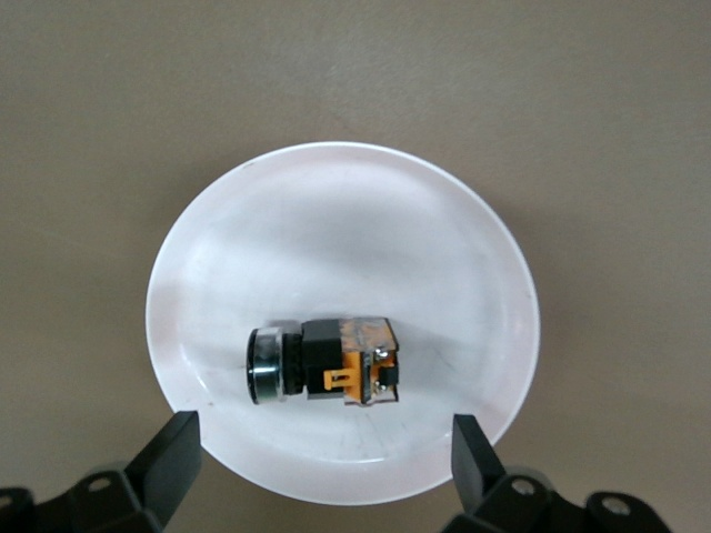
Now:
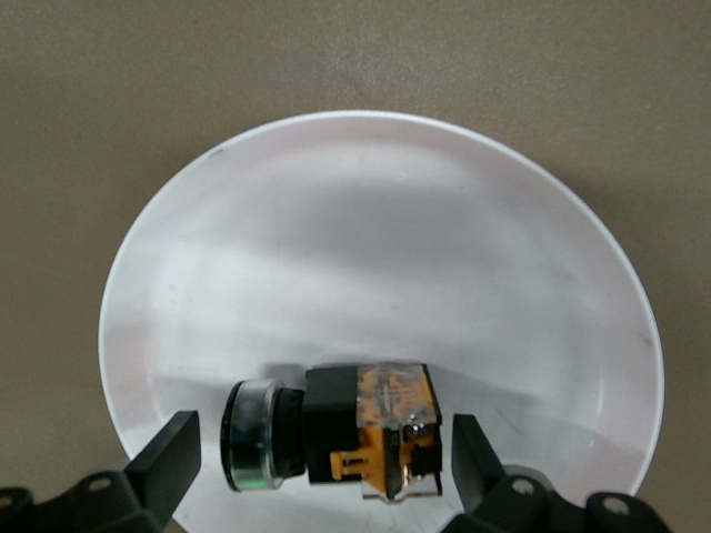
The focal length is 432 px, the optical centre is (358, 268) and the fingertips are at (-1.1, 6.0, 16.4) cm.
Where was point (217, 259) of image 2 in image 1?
[236, 241]
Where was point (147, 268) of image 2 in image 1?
[184, 246]
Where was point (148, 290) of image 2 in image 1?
[183, 263]
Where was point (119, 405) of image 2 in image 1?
[157, 351]
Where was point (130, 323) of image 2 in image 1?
[168, 288]
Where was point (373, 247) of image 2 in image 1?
[351, 235]
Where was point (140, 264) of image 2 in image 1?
[181, 243]
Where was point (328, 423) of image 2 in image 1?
[322, 350]
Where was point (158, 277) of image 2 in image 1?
[191, 254]
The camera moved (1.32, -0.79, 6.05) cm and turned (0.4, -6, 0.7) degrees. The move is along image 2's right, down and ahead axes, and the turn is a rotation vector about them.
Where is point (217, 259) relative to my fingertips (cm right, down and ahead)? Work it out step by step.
Same point in image 1: (236, 241)
Lens distortion: small
Corrected for the turn = (236, 241) rotated by (-0.4, 6, -0.7) degrees = (283, 246)
Disparity in x = 283 - 217 = 66 px
Pixels from centre = 283 - 358 = -75 px
Depth = (focal length * move right - pixels from centre * move ahead) / disparity = (432 * 1.32 - (-75) * 6.05) / 66 = (570.24 - (-453.75)) / 66 = 1023.99 / 66 = 15.5 cm
Right of the camera = (x - centre x) * depth / focal length = (217 - 358) * 15.5 / 432 = -5.1 cm
Down from the camera = (y - centre y) * depth / focal length = (259 - 268) * 15.5 / 432 = -0.3 cm
From the fingertips = (right, down, depth) - fingertips = (-5.1, -0.3, 15.5) - (-1.1, 6.0, 16.4) = (-4.0, -6.3, -0.9) cm
Between the fingers? no
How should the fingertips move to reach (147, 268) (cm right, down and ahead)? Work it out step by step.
Same point in image 1: (184, 246)
Lens distortion: small
Corrected for the turn = (184, 246) rotated by (-0.4, 6, -0.7) degrees = (234, 252)
Disparity in x = 234 - 147 = 87 px
Pixels from centre = 234 - 358 = -124 px
Depth = (focal length * move right - pixels from centre * move ahead) / disparity = (432 * 1.32 - (-124) * 6.05) / 87 = (570.24 - (-750.2)) / 87 = 1320.44 / 87 = 15.2 cm
Right of the camera = (x - centre x) * depth / focal length = (147 - 358) * 15.2 / 432 = -7.4 cm
Down from the camera = (y - centre y) * depth / focal length = (268 - 268) * 15.2 / 432 = 0.0 cm
From the fingertips = (right, down, depth) - fingertips = (-7.4, 0.0, 15.2) - (-1.1, 6.0, 16.4) = (-6.3, -6.0, -1.2) cm
Between the fingers? no
